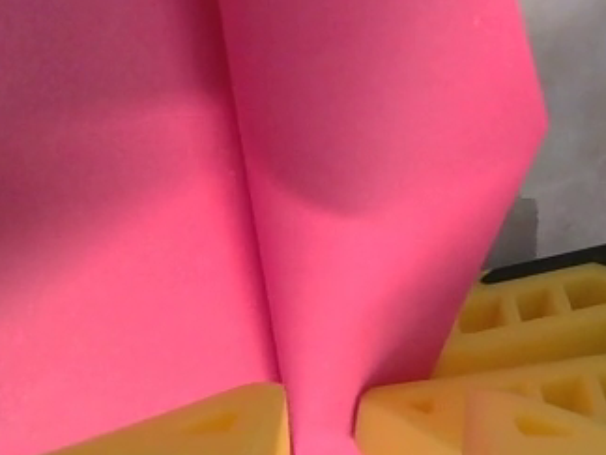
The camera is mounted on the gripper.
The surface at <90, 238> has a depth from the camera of 12 centimetres.
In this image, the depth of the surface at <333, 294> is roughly 13 centimetres.
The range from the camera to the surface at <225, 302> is 14 centimetres.
